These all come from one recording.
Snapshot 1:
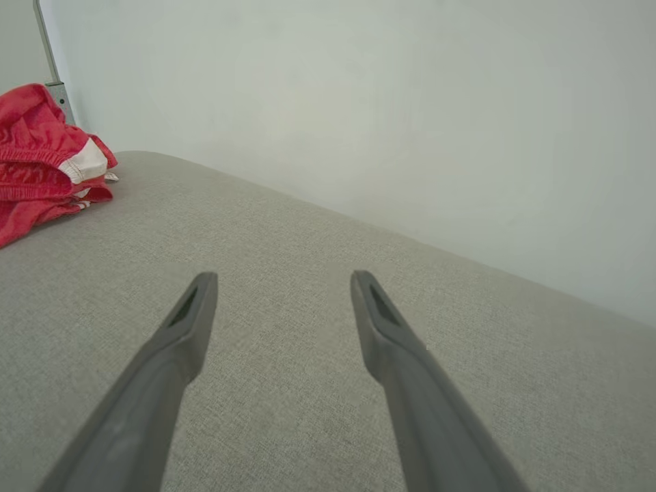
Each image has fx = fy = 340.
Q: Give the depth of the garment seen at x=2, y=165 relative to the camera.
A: 11.1 inches.
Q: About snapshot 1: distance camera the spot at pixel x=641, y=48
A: 13.6 inches.
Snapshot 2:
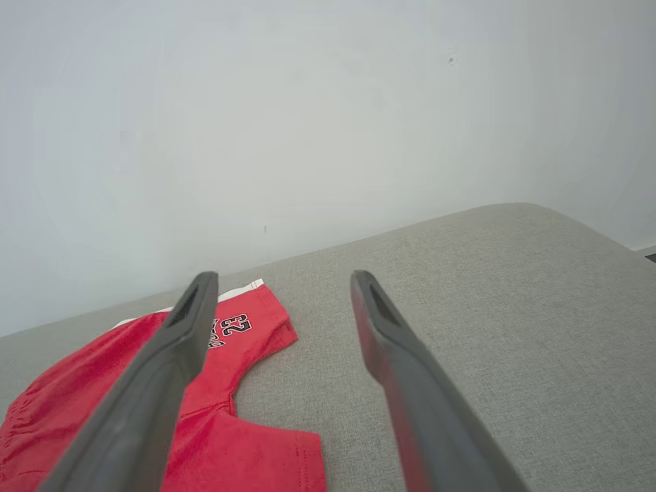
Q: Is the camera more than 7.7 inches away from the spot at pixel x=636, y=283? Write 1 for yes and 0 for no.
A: 1
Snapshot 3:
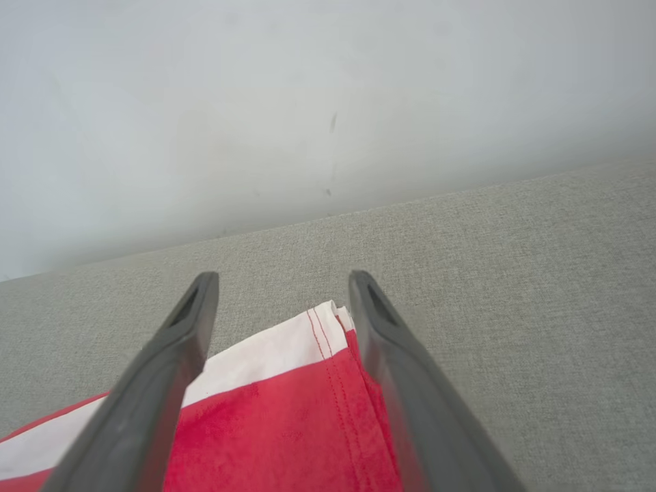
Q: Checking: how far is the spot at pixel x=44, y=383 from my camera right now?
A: 9.4 inches.
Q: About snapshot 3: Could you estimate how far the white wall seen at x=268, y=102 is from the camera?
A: 12.6 inches.
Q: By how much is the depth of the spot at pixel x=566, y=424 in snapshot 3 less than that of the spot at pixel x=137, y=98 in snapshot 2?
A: 14.1 inches.
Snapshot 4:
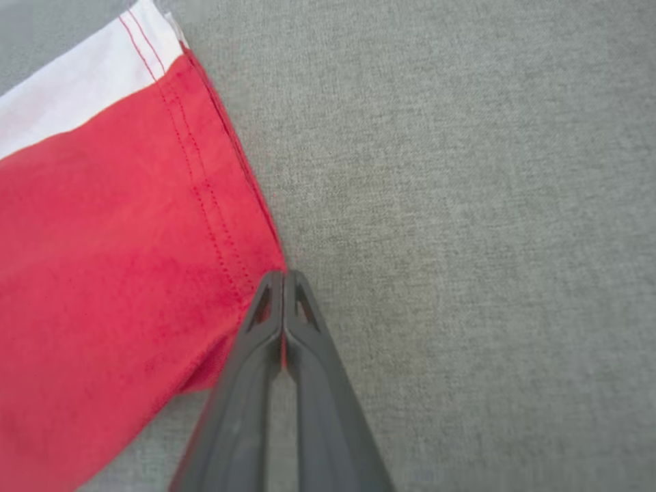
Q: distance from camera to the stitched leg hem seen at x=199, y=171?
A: 4.4 inches.
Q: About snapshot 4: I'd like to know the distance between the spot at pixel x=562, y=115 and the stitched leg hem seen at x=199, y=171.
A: 4.9 inches.
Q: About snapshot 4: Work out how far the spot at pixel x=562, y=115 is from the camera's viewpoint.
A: 4.6 inches.
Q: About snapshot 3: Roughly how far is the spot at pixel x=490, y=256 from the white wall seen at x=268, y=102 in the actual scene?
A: 9.4 inches.
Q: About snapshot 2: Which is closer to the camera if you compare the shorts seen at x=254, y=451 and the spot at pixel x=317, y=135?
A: The shorts seen at x=254, y=451.
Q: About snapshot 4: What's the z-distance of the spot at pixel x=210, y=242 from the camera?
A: 4.1 inches.
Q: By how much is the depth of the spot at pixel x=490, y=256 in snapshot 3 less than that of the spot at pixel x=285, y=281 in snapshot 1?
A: 2.5 inches.
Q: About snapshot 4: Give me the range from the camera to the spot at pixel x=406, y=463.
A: 3.6 inches.
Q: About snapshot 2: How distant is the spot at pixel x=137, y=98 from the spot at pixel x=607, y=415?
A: 26.5 inches.
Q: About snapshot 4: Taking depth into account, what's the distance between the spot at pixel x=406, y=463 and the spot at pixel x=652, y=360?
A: 2.9 inches.
